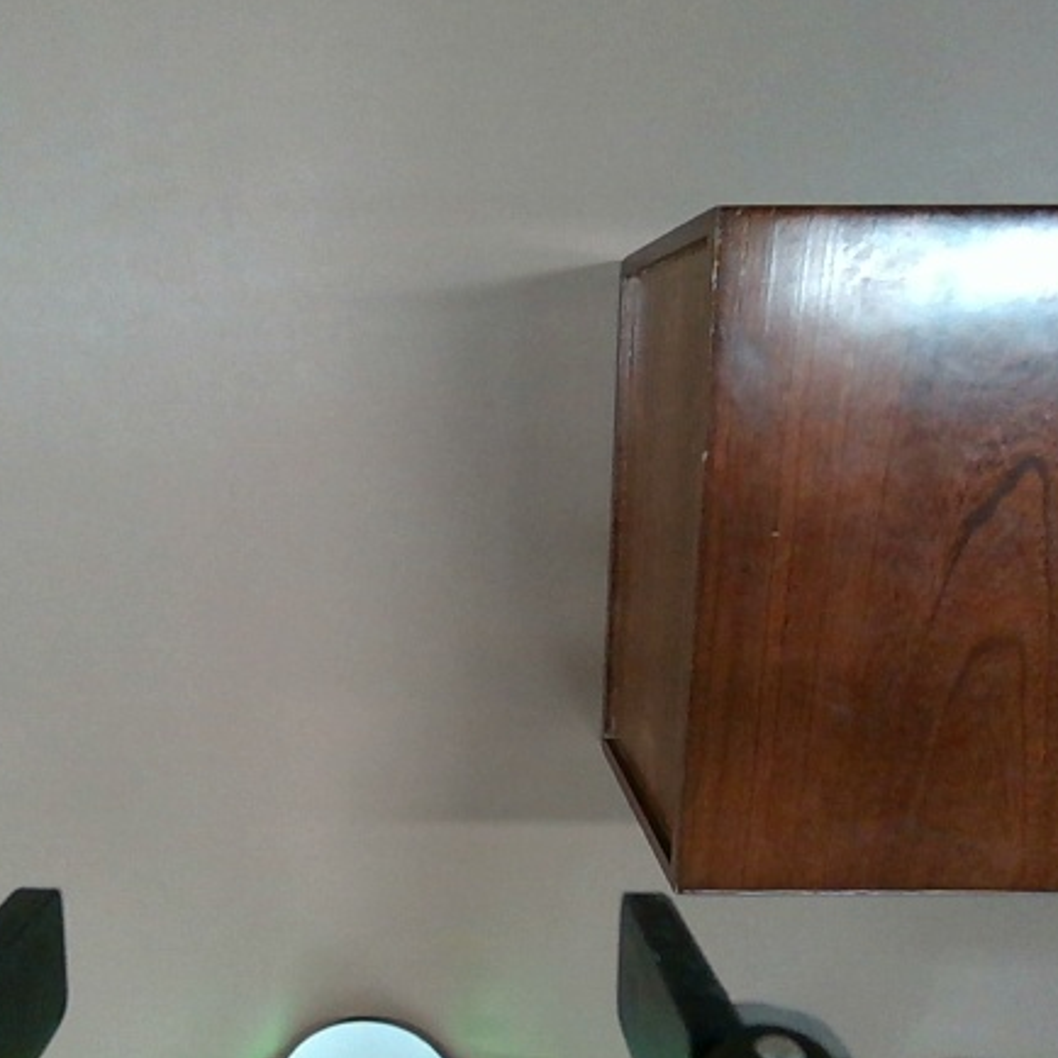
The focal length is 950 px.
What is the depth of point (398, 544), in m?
0.68
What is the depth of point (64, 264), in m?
0.64
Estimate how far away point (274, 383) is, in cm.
65.7
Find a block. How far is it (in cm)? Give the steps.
Pixel: (888, 666)
Edge pixels: (888, 208), (888, 888)
Size in the image = 888 − 208 = 680 px
Actual size ≈ 34.1 cm
Depth = focal length × actual size / size in the image = 950 × 34.1 / 680 = 47.6 cm
